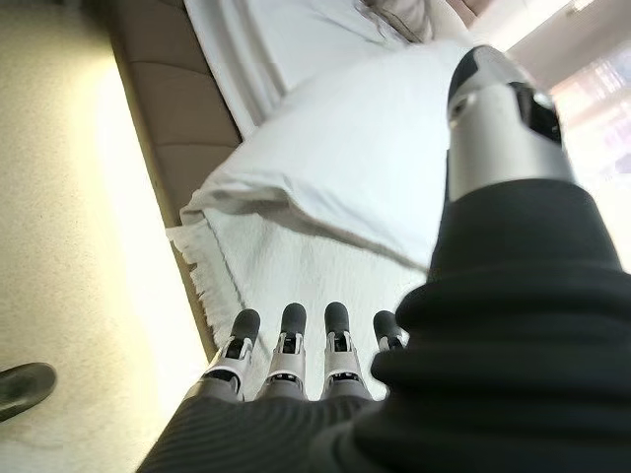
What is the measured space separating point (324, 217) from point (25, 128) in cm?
66.1

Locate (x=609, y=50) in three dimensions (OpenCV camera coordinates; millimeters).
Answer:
(2382, -1527, 2383)

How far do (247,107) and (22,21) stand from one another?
0.595m

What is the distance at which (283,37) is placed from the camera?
2.059 feet

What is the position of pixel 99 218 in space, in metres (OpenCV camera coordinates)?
(-0.436, -0.046, 0.618)

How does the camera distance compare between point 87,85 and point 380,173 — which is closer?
point 380,173

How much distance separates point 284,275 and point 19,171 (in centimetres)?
56.3

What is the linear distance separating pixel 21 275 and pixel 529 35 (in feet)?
11.248

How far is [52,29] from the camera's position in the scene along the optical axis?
72.6cm

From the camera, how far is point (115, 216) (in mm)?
637

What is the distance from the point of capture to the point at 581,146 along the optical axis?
2.710m

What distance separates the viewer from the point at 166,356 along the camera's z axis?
57.7 cm

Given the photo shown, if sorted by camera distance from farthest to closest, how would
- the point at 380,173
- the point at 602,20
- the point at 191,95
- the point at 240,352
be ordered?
the point at 602,20 > the point at 191,95 > the point at 380,173 > the point at 240,352

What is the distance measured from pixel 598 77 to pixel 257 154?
3.480 m

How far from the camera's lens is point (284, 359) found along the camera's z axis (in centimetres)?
10.7

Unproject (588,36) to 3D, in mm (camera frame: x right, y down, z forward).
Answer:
(2173, -1613, 2355)

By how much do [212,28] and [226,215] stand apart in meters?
0.492

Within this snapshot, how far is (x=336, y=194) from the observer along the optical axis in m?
0.414

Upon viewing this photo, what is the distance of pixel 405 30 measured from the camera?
127.2 centimetres

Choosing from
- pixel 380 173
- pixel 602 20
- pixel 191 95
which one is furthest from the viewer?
pixel 602 20

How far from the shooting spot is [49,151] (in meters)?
0.617

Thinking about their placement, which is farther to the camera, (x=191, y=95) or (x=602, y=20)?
(x=602, y=20)

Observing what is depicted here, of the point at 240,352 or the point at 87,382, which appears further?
the point at 87,382
